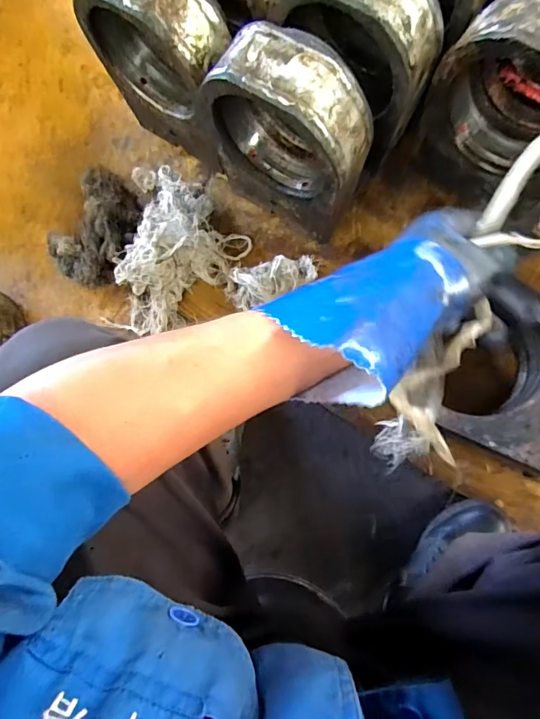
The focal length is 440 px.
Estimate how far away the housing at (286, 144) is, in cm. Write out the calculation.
Edge pixels: (202, 82), (360, 177)
Actual span: about 27.6 cm
Span in the image = sqrt((360 - 202)^2 + (177 - 82)^2) = 184 px
Distance = focal length * actual span / span in the image = 440 * 27.6 / 184 = 66.0 cm
